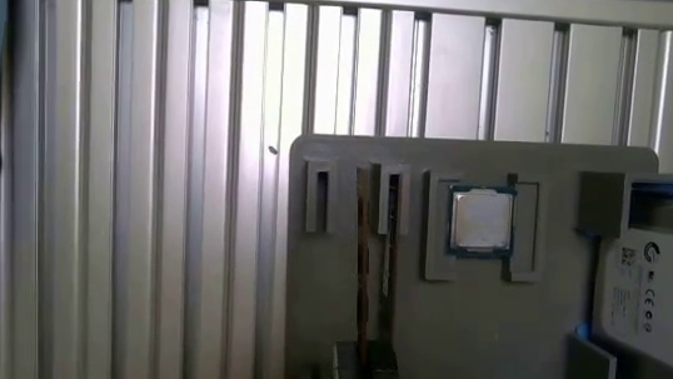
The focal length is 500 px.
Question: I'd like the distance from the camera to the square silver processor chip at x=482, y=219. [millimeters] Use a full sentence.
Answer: Relative to the camera, the square silver processor chip at x=482, y=219 sits at a depth of 259mm.

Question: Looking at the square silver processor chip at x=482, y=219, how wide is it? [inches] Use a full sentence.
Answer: The physical width of the square silver processor chip at x=482, y=219 comes out to 1.3in.

